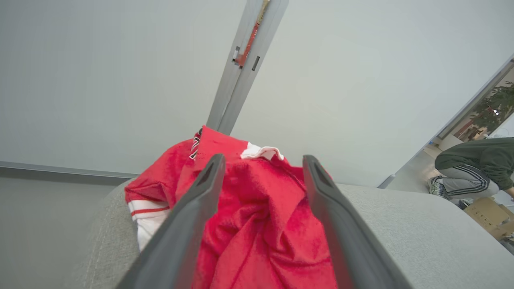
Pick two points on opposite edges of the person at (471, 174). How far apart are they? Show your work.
Physical size ≈ 45.5 cm
Endpoints: (470, 141), (472, 199)
Apparent size = √((472 - 470)² + (199 - 141)²) = 58 px
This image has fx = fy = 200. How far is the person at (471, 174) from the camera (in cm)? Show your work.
Distance from the camera = focal length × physical size / apparent size = 200 × 45.5 / 58 = 156.9 cm
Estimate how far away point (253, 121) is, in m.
0.578
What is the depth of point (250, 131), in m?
0.595
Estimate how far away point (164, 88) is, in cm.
45.3
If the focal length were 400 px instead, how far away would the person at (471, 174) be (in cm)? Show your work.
Distance from the camera = focal length × physical size / apparent size = 400 × 45.5 / 58 = 313.8 cm
